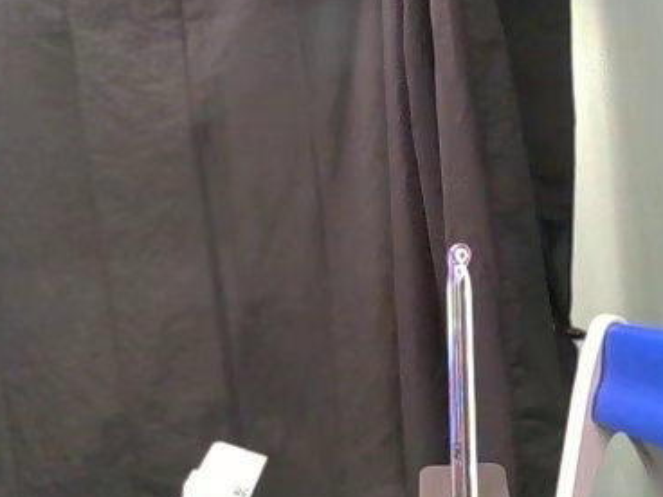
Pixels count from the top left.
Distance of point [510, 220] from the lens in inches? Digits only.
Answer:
34.7
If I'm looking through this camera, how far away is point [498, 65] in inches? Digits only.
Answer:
35.7
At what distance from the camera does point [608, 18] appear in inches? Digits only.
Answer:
45.3
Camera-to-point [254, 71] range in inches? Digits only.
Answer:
47.7
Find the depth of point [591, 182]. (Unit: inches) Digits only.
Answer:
49.7
